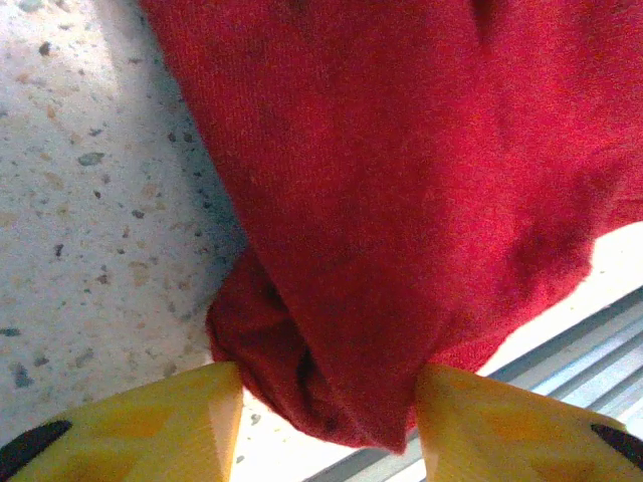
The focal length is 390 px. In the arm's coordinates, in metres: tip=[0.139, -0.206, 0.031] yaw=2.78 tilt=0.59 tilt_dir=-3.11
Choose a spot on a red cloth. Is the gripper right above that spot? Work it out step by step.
Red cloth: at (427, 160)
Spot straight below the gripper: (326, 384)
Error right in the picture ~ 0.023 m
Error up in the picture ~ 0.052 m
Picture right, in the arm's axes = (cos(yaw), sin(yaw)) = (cos(2.78), sin(2.78)) = (-0.935, 0.354)
Picture up, in the arm's axes = (-sin(yaw), cos(yaw)) = (-0.354, -0.935)
Move = error right * picture right + error up * picture up = 0.023 * (-0.935, 0.354) + 0.052 * (-0.354, -0.935) = (-0.040, -0.040) m
Target = tip + move = (0.139, -0.206) + (-0.040, -0.040) = (0.099, -0.246) m
Distance to move = sqrt((-0.040)**2 + (-0.040)**2) = 0.057 m
Lined up (within 0.02 m)? 0.057 >= 0.02, so no
